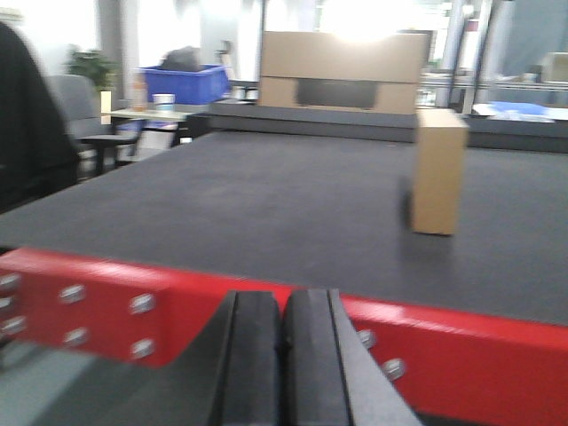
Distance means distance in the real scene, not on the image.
**Question:** Tell me how far it is between point column 268, row 406 and point column 410, row 285. Tell me briefly.
**Answer:** Estimated: 40.7cm.

**Question:** How far away does point column 410, row 285 sit from the point where this was shot? Answer in a sentence.
**Answer:** I'd estimate 45.4cm.

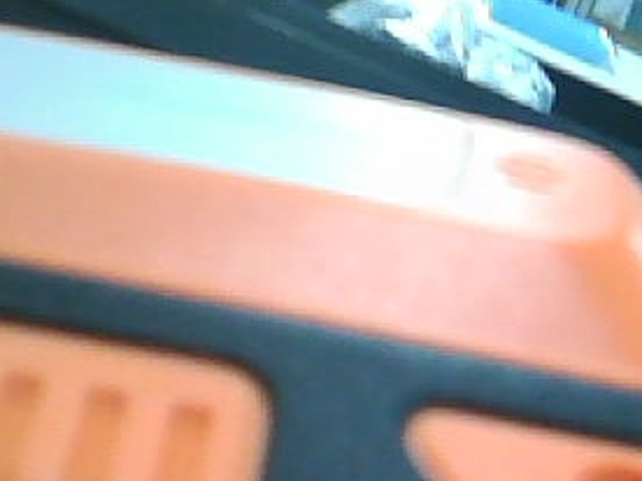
**Question:** Tell me how far it is between point column 198, row 224 and point column 345, row 365. Tell me briefly.
**Answer:** Estimated: 1.5cm.

**Question:** How far away does point column 10, row 421 sit from the point where this was shot? Answer in a sentence.
**Answer:** I'd estimate 6.2cm.

